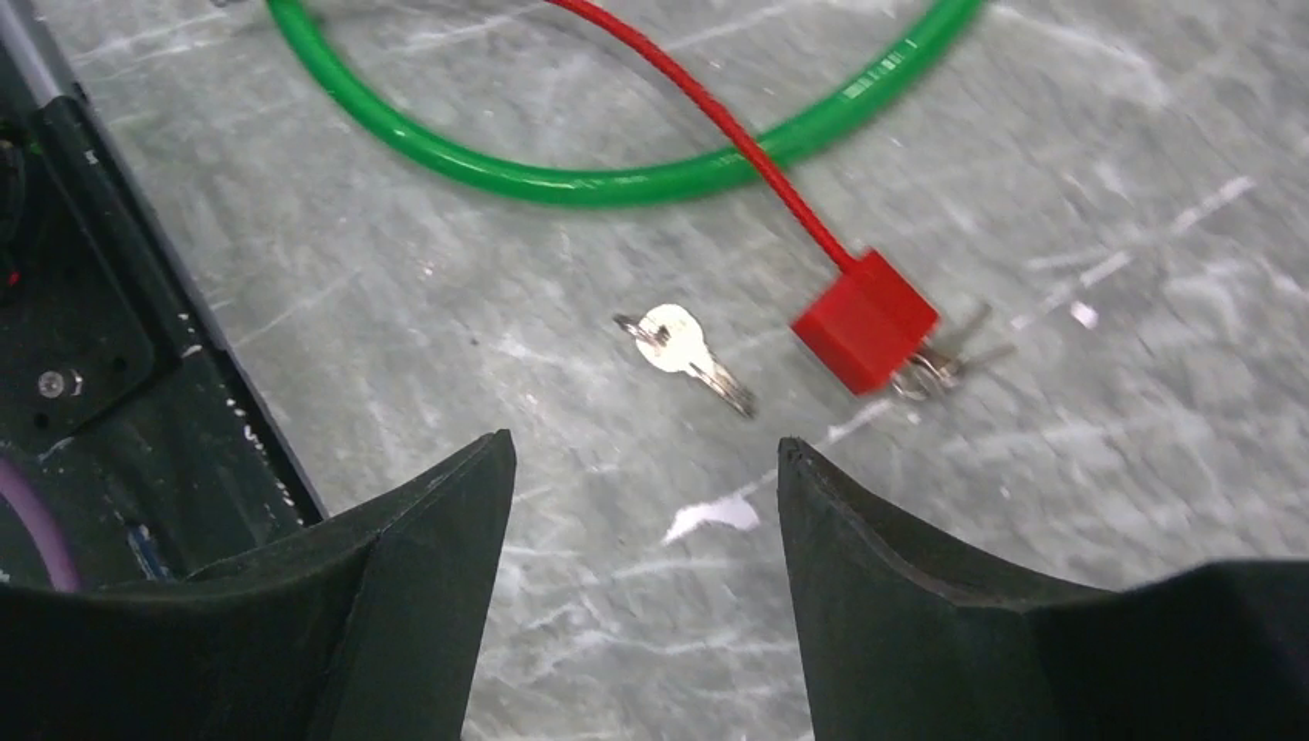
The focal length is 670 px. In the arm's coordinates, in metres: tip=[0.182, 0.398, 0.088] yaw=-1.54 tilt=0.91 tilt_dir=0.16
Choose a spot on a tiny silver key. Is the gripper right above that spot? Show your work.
Tiny silver key: pixel (666, 331)
Going straight down, the gripper lands at: (689, 429)
Offset right in the image ≈ -0.008 m
Offset up in the image ≈ 0.033 m
Image right, in the arm's axes = (cos(yaw), sin(yaw)) = (cos(-1.54), sin(-1.54)) = (0.031, -1.000)
Image up, in the arm's axes = (-sin(yaw), cos(yaw)) = (1.000, 0.031)
Move = offset right * image right + offset up * image up = -0.008 * (0.031, -1.000) + 0.033 * (1.000, 0.031) = (0.033, 0.009) m
Goal = tip + move = (0.182, 0.398) + (0.033, 0.009) = (0.215, 0.407) m
Distance to move = sqrt(0.033^2 + 0.009^2) = 0.034 m
Lined up (within 0.02 m)? 0.034 >= 0.02, so no
